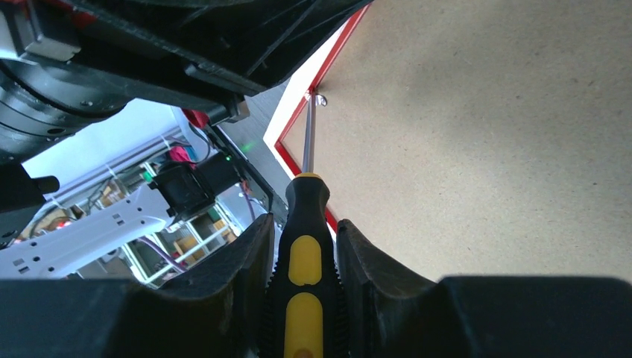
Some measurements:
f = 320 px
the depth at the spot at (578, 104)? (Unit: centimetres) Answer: 11.0
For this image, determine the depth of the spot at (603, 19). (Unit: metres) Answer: 0.094
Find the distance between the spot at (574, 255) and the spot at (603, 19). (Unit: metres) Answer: 0.099
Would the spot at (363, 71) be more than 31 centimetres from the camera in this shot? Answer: No.
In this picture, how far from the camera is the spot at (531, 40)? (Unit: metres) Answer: 0.111
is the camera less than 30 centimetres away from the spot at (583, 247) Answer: Yes.
